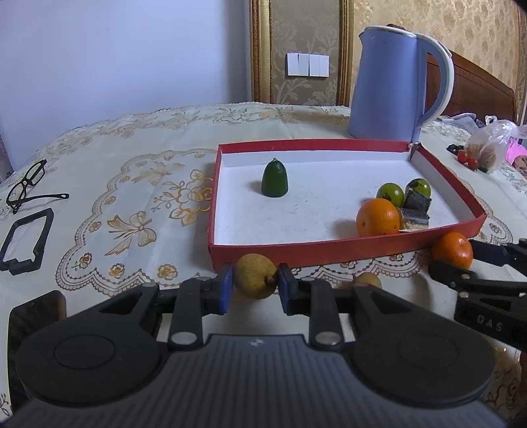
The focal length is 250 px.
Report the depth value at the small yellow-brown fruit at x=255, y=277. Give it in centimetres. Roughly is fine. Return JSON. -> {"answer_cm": 13}
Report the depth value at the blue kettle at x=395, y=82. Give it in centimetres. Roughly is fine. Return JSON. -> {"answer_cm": 33}
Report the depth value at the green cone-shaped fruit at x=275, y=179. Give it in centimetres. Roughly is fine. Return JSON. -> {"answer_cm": 27}
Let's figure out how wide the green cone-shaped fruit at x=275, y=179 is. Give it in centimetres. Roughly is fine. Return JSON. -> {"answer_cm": 3}
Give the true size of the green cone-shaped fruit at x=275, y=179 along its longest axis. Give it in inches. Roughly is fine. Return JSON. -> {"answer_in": 2}
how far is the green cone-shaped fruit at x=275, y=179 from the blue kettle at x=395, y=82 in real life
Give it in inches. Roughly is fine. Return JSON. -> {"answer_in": 11}
